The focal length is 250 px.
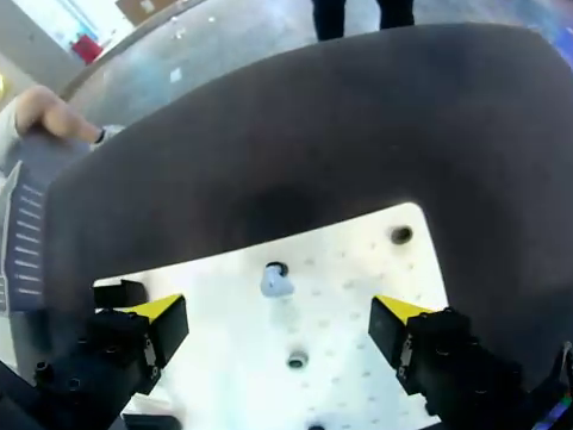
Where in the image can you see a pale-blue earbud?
[276, 281]

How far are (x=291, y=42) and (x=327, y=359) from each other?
5.015 ft

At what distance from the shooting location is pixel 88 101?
5.882 feet

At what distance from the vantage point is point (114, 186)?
232mm

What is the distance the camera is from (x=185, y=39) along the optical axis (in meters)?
1.551

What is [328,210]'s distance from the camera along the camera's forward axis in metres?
0.168

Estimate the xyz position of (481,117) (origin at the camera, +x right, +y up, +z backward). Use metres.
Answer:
(0.165, 0.082, -0.153)

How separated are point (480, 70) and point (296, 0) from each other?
6.095ft

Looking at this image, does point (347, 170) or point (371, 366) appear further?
point (347, 170)

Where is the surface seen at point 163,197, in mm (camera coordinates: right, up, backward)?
(-110, 16, -207)

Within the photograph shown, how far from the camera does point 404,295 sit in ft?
0.444

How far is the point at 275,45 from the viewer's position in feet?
4.049

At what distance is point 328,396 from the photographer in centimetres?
12.9

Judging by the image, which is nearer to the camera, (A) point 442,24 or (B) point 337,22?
(A) point 442,24

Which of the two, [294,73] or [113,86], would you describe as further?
[113,86]

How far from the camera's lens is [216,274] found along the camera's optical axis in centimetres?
17.0

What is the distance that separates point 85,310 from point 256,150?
257 millimetres

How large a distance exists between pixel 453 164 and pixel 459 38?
0.176 metres
